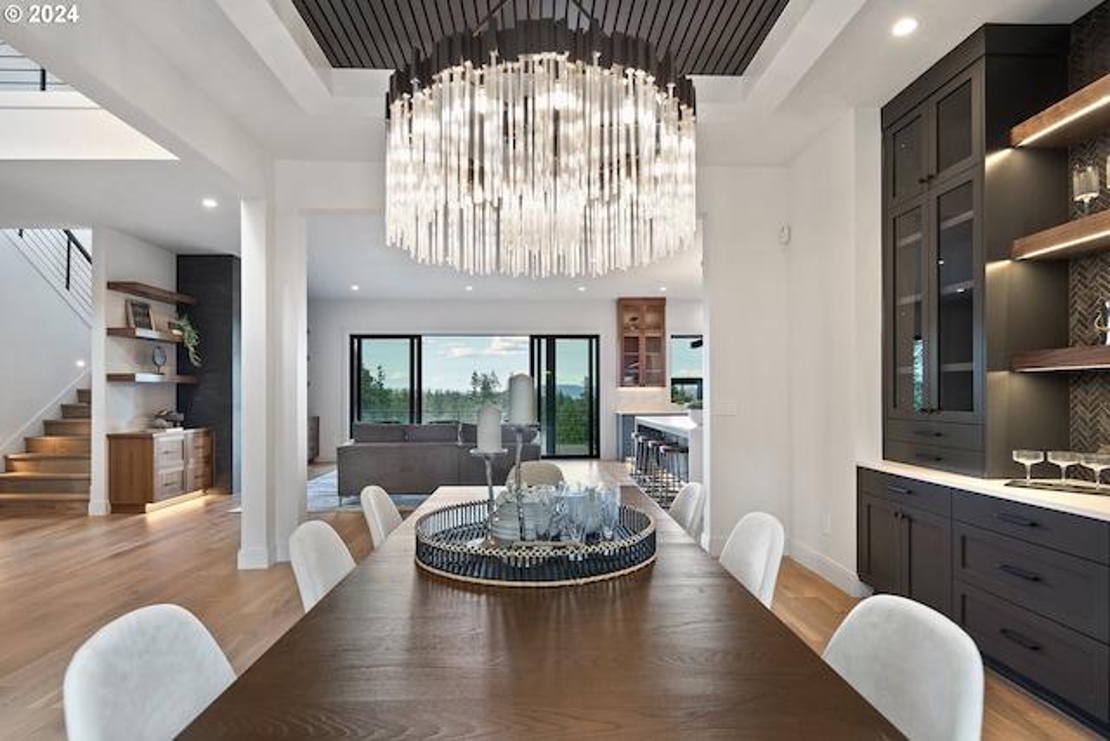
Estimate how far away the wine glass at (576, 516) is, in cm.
188.7
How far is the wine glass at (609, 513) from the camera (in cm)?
202.3
